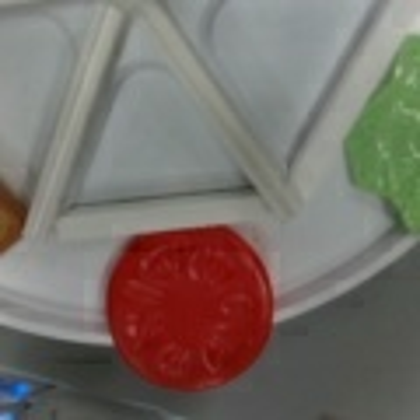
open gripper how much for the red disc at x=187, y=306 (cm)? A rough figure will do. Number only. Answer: 6
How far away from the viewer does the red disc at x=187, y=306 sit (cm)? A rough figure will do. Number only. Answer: 20
